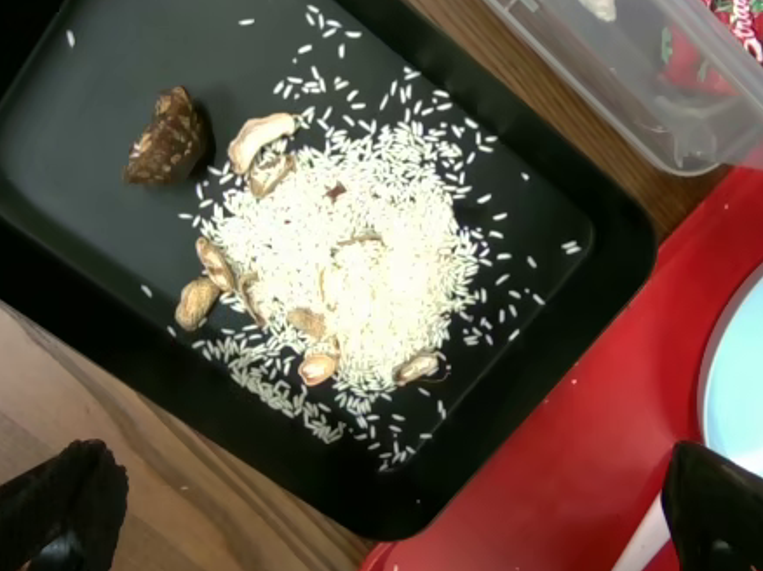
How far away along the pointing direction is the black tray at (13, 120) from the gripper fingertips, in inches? 7.0
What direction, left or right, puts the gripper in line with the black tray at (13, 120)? left
